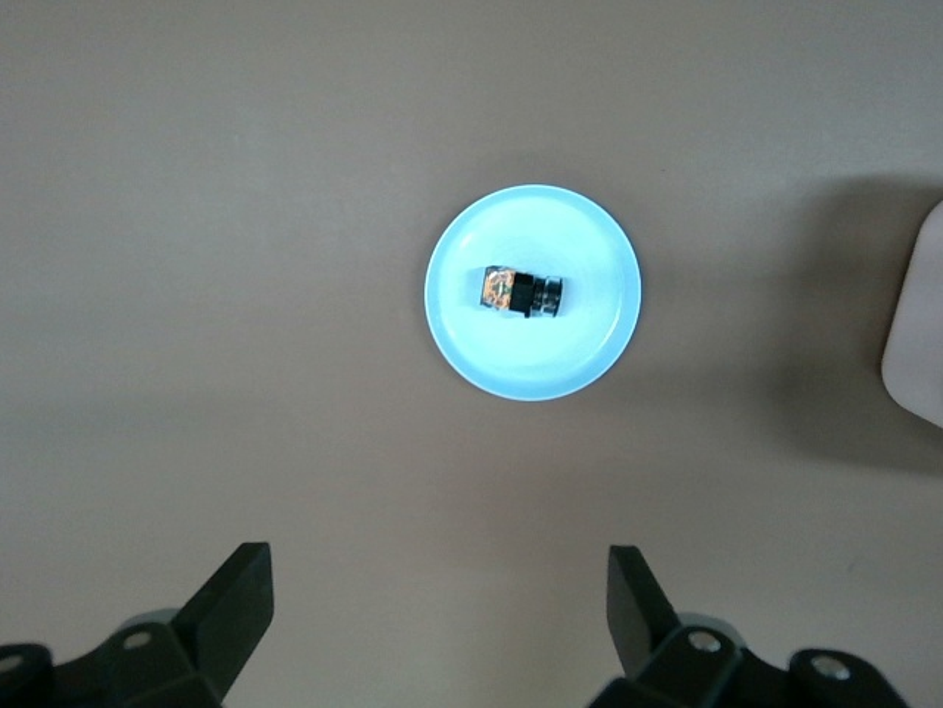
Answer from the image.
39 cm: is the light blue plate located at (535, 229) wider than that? no
